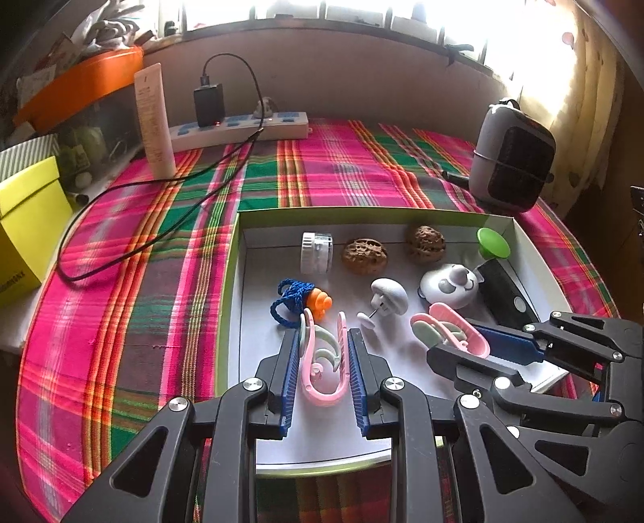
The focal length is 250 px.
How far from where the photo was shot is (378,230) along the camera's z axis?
0.176m

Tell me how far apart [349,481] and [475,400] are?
75 millimetres

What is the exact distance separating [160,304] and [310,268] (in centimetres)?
10.6

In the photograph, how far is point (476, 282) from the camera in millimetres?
146

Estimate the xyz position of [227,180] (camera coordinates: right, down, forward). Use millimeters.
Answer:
(-101, -99, 238)

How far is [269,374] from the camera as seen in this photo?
8.6 centimetres

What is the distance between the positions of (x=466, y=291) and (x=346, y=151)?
0.248 meters

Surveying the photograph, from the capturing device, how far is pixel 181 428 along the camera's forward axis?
54 millimetres

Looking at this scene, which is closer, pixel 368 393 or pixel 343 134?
pixel 368 393

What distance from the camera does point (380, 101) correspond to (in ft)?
1.398

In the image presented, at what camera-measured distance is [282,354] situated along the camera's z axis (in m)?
0.098

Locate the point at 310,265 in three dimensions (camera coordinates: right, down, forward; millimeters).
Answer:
(-7, -5, 148)

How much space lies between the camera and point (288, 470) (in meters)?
0.067

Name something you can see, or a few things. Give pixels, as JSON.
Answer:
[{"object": "pink clip", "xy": [322, 374]}, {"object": "white tray", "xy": [241, 258]}]

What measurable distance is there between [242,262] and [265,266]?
0.055 ft

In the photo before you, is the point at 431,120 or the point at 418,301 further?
the point at 431,120

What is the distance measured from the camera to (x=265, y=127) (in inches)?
11.89

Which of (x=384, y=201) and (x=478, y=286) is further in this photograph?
(x=384, y=201)
